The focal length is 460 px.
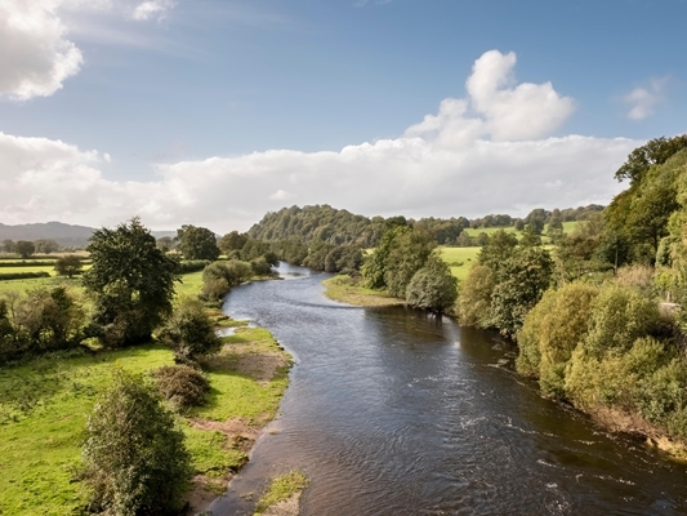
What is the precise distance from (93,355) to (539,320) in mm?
40285

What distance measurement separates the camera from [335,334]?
59.4m

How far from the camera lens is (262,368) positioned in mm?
42786

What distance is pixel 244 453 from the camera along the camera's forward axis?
26455 millimetres

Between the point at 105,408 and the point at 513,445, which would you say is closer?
the point at 105,408

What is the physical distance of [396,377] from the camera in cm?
4084

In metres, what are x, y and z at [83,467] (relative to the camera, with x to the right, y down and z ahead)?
(-12.18, 9.80, 21.35)

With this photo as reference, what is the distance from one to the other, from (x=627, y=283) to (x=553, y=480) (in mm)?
27431

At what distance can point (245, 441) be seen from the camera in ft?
91.8

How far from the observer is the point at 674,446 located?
83.7 feet

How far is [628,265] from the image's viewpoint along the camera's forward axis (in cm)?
5723

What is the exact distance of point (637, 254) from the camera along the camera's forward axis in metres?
57.4

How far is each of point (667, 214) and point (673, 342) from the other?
3107cm

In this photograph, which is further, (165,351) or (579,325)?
(165,351)

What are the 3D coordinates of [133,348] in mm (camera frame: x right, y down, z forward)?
(-20819, 9013, 45253)

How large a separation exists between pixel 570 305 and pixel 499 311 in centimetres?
2026

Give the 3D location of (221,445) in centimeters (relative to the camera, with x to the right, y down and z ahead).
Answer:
(-721, 1103, 2690)

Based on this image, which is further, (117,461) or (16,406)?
(16,406)

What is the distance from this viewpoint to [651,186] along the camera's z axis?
58038mm

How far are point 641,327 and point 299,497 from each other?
77.8 feet

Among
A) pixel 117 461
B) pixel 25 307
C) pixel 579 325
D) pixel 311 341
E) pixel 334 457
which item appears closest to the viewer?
pixel 117 461

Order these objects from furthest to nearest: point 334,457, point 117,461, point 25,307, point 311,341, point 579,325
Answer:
point 311,341 > point 25,307 > point 579,325 > point 334,457 > point 117,461

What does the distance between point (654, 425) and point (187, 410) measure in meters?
28.8
